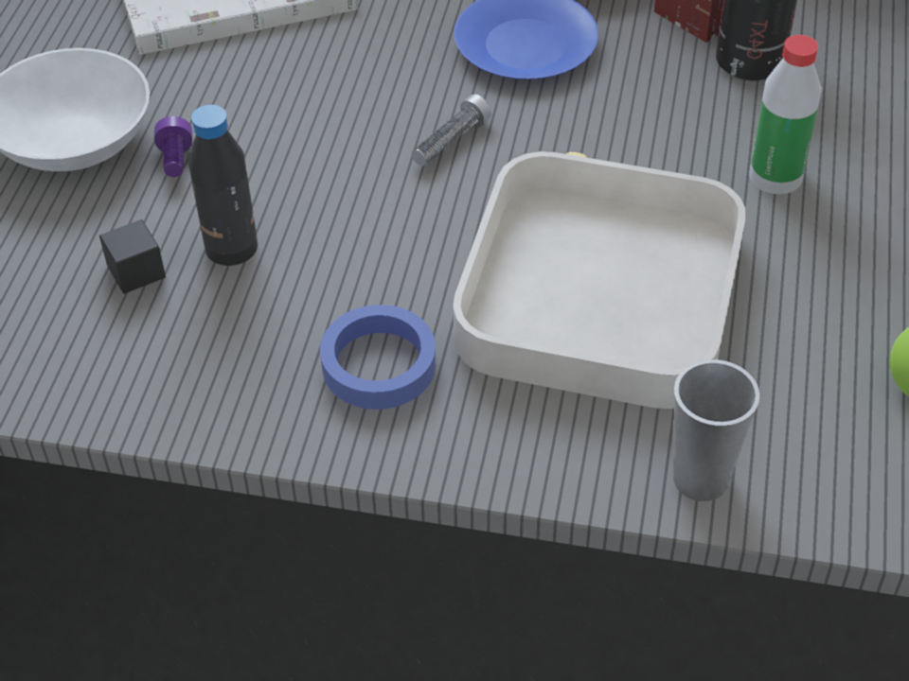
From where the picture was taken, the tray at (598, 277) is about 143 cm away.
The distance from the camera to the bolt at (173, 143) comes out to 152 cm.
From the viewpoint of this photo, the bowl at (70, 108) is 159 cm away.
Between the spot at pixel (507, 31) and the cube at (133, 256), the one closer to the camera is the cube at (133, 256).
From the lens, the spot at pixel (90, 52) is about 158 cm away.
The spot at pixel (243, 230) sits 142 cm from the camera.
